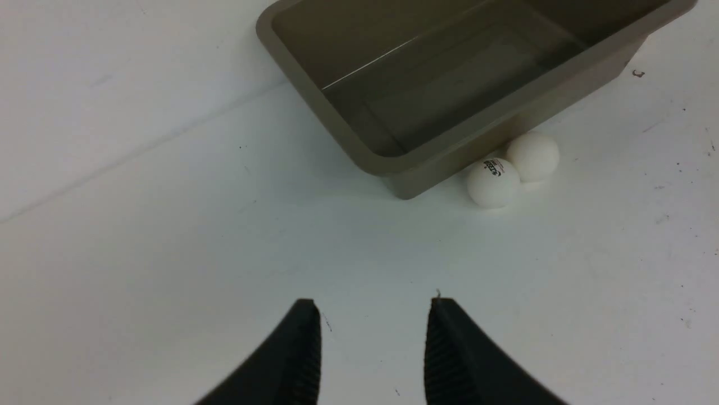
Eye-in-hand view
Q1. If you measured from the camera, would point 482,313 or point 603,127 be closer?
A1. point 482,313

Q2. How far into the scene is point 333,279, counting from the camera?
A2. approximately 40.0 cm

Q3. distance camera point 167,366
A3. approximately 38.2 cm

